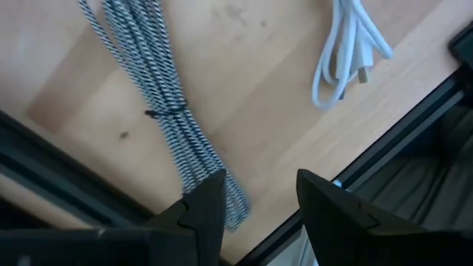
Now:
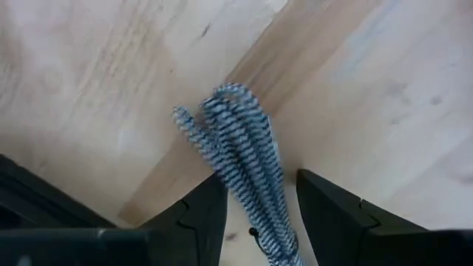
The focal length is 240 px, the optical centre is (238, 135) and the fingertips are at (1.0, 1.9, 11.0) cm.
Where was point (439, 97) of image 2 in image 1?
[265, 21]
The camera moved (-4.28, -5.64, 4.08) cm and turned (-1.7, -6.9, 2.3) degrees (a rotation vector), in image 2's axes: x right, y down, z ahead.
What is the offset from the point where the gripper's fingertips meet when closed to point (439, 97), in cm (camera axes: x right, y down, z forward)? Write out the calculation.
Match in image 1: (265, 21)
Lens distortion: small
Corrected for the turn = (265, 21) rotated by (1.7, 6.9, -2.3) degrees = (290, 8)
Shift in x = 290 - 439 = -149 px
Pixels from centre = 290 - 238 = 52 px
Depth = (focal length * move right - pixels from centre * move ahead) / shift = (240 * (-4.28) - 52 * 4.08) / (-149) = (-1027.2 - 212.16) / (-149) = -1239.36 / (-149) = 8.3 cm
Right of the camera = (x - centre x) * depth / focal length = (439 - 238) * 8.3 / 240 = 7.0 cm
Down from the camera = (y - centre y) * depth / focal length = (97 - 135) * 8.3 / 240 = -1.3 cm
Offset = (right, down, depth) - fingertips = (7.0, -1.3, 8.3) - (1.0, 1.9, 11.0) = (6.0, -3.2, -2.7) cm
Is that point where the fingertips would close? no
